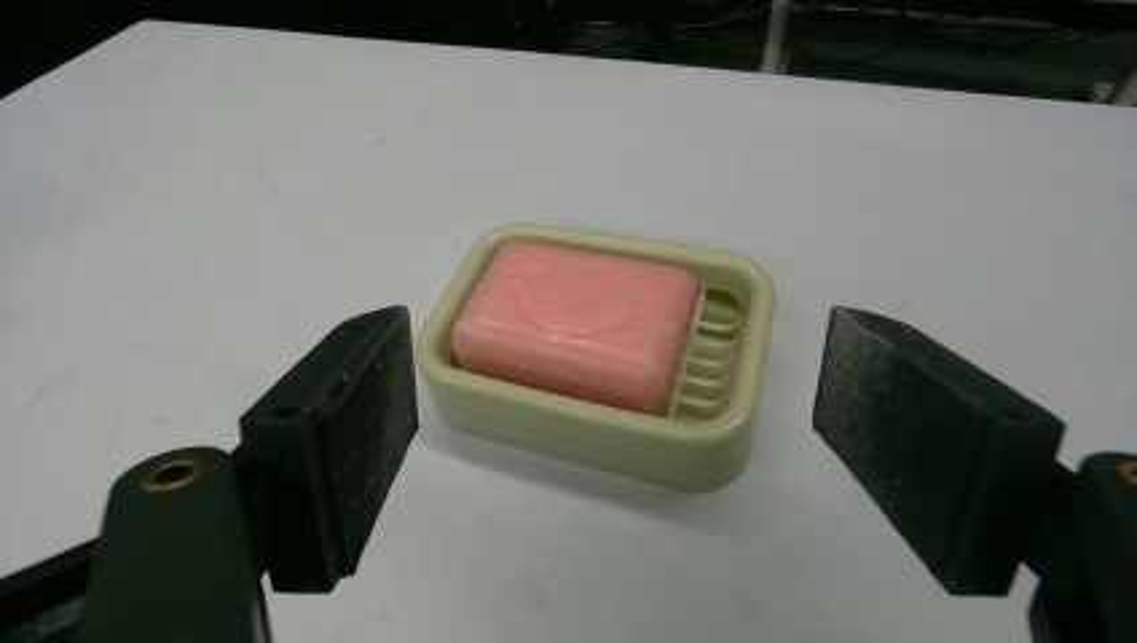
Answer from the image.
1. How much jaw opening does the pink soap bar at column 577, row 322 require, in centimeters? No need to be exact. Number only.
8
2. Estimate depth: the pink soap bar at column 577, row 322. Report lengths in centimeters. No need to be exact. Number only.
20
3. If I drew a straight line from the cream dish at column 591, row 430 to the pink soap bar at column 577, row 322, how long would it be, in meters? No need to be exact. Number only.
0.04
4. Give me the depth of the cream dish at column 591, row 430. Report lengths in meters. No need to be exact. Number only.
0.19
